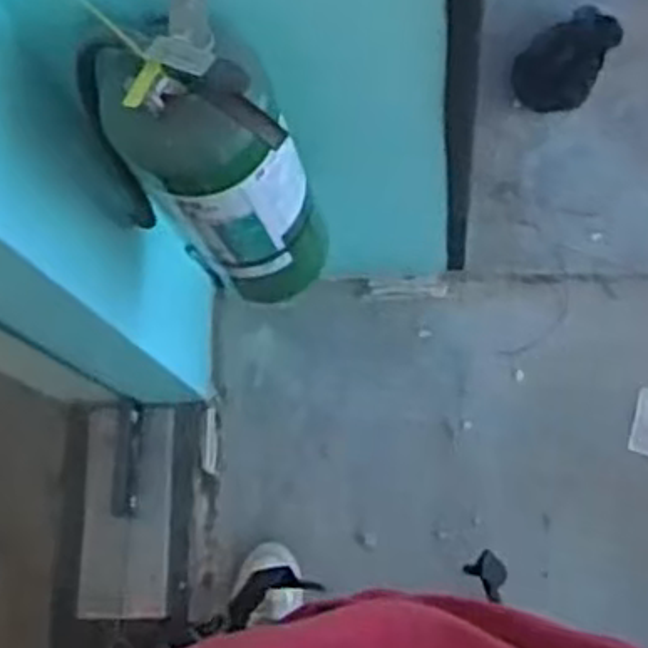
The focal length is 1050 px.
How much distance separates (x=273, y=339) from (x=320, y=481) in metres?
0.213

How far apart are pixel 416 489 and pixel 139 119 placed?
81.7 centimetres

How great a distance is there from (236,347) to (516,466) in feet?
1.421

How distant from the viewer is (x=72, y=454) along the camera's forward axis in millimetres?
1513

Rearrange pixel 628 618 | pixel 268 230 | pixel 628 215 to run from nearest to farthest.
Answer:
pixel 268 230
pixel 628 618
pixel 628 215

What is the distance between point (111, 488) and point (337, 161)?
0.550 metres

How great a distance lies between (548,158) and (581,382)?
1.129 feet

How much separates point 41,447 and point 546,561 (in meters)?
0.719

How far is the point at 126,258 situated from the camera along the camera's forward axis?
3.744 ft

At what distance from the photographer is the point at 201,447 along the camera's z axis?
59.62 inches

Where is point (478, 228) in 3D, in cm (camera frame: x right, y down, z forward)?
(22.7, -14.0, 152.7)

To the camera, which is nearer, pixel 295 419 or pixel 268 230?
pixel 268 230

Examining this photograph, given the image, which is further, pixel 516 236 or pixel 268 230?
pixel 516 236

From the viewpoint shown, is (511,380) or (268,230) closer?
(268,230)

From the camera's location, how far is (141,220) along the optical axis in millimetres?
1187

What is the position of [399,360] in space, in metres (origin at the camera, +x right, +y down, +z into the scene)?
(0.110, 0.053, 1.521)

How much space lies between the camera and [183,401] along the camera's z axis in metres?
1.514

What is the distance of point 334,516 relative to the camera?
148.9cm

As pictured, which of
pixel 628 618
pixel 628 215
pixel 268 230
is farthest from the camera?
pixel 628 215

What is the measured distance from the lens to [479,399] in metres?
1.496

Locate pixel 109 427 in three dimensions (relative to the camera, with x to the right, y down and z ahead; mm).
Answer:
(-297, 143, 1511)

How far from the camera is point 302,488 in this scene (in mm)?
1502

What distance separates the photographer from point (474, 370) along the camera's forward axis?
150.6 cm
